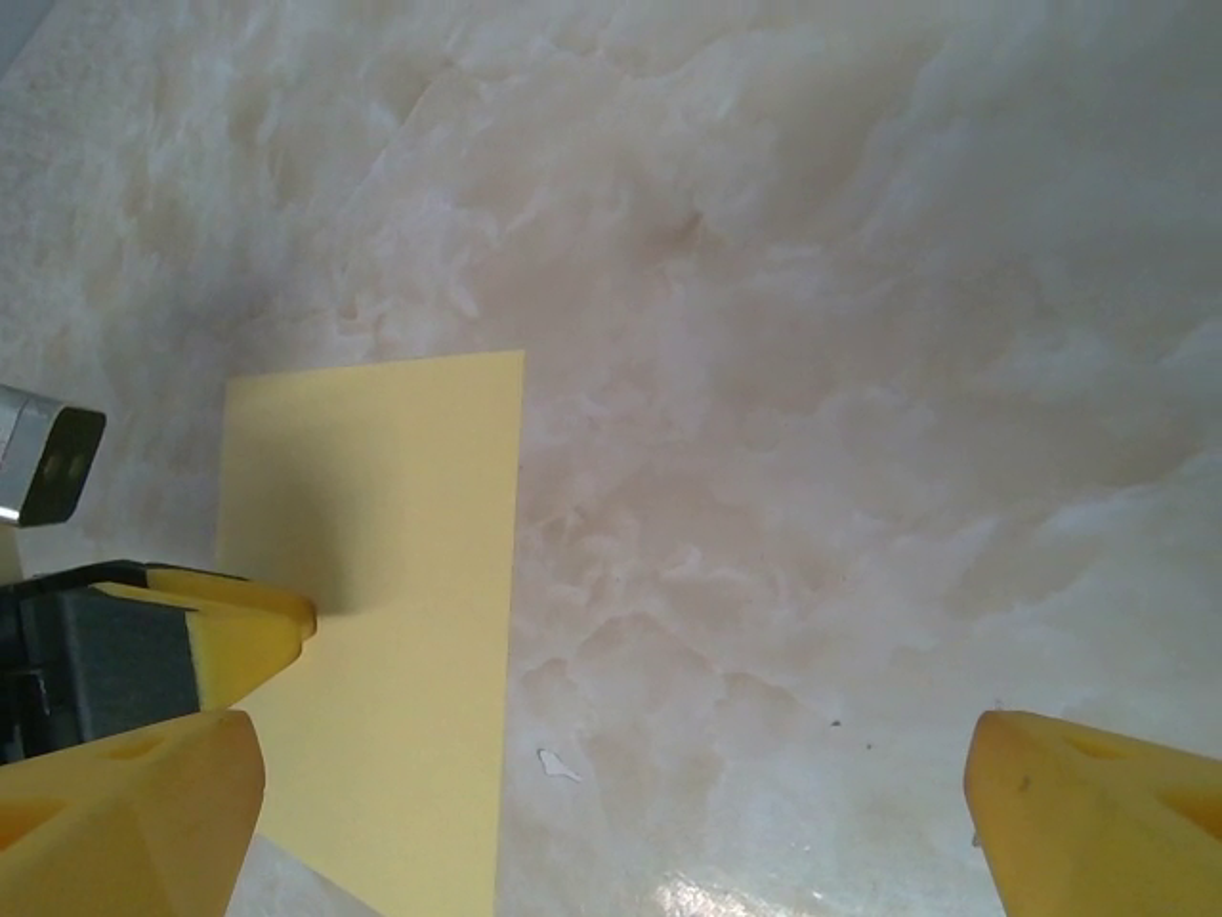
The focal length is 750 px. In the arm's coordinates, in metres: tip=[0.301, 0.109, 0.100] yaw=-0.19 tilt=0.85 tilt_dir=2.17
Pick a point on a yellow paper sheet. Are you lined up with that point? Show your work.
Yellow paper sheet: pixel (371, 476)
Spot straight below the gripper: (873, 662)
Offset right in the picture ~ -0.183 m
Offset up in the picture ~ 0.050 m
Picture right, in the arm's axes = (cos(yaw), sin(yaw)) = (cos(-0.19), sin(-0.19)) = (0.982, -0.189)
Picture up, in the arm's axes = (-sin(yaw), cos(yaw)) = (0.189, 0.982)
Move = offset right * picture right + offset up * picture up = -0.183 * (0.982, -0.189) + 0.050 * (0.189, 0.982) = (-0.170, 0.084) m
New position = tip + move = (0.301, 0.109) + (-0.170, 0.084) = (0.131, 0.193) m
Length of the move = sqrt((-0.170)**2 + 0.084**2) = 0.190 m
Lined up (within 0.02 m)? 0.190 >= 0.02, so no
